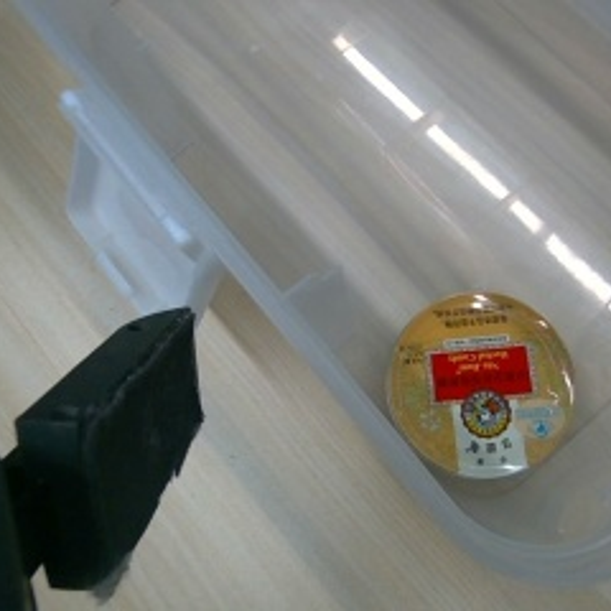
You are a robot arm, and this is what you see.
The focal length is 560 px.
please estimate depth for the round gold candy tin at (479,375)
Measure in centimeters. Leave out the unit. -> 20.3
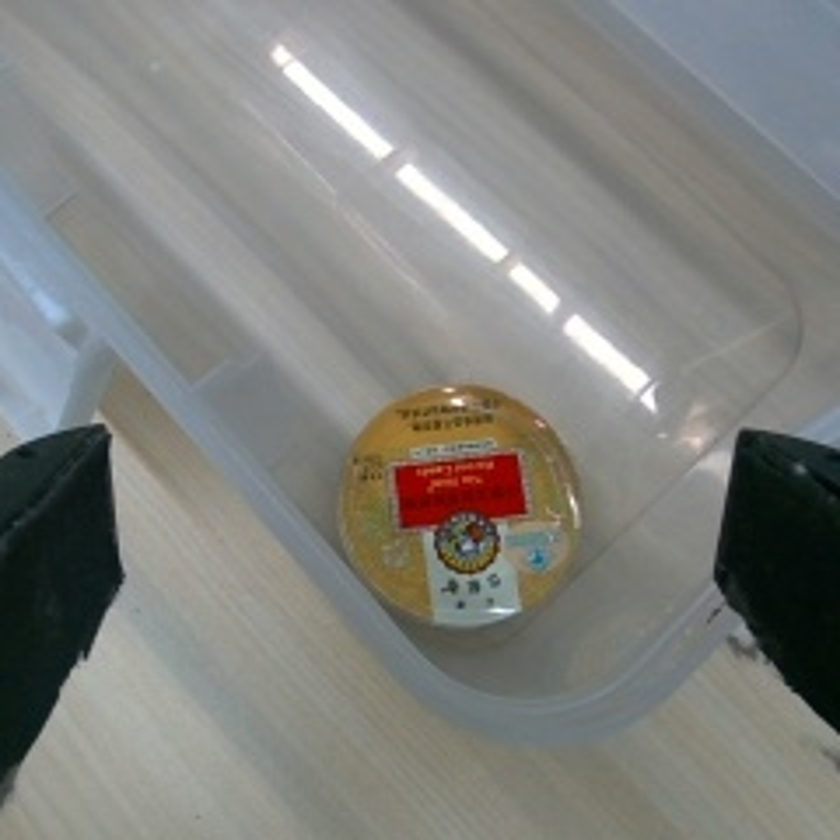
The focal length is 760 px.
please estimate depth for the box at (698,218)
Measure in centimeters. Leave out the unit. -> 26.5
